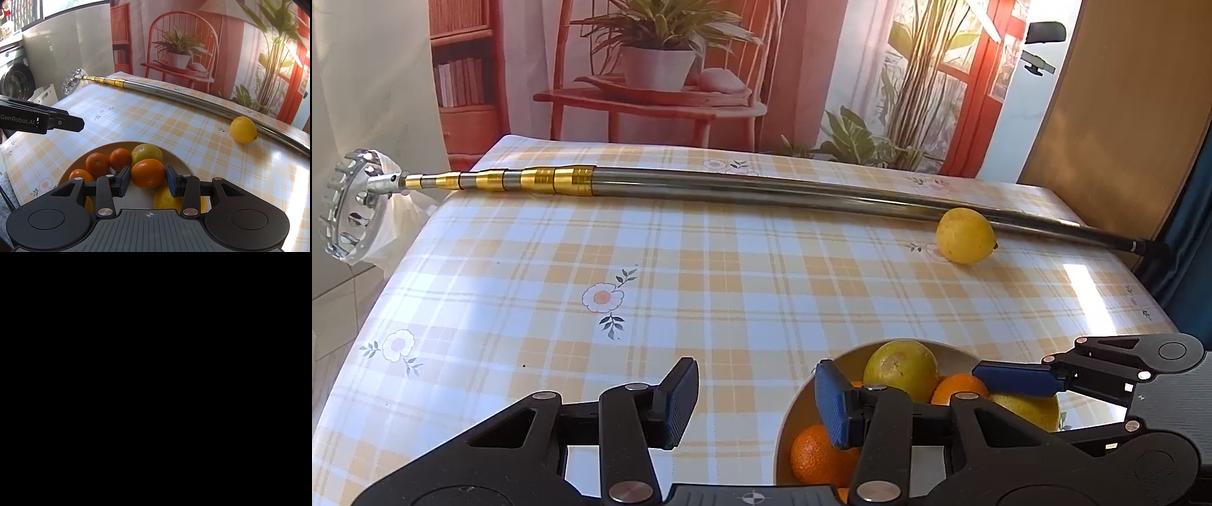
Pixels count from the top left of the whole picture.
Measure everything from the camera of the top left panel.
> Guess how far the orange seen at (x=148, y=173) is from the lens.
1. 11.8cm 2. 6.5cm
1. 11.8cm
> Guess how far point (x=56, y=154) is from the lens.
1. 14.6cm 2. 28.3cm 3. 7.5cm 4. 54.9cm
2. 28.3cm
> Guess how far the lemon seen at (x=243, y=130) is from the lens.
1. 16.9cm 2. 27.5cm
2. 27.5cm
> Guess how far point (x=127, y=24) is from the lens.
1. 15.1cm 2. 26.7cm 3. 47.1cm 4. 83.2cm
4. 83.2cm
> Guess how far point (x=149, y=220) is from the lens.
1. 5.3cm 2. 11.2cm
1. 5.3cm
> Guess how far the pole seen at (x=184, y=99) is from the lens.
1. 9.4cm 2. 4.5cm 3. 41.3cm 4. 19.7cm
3. 41.3cm
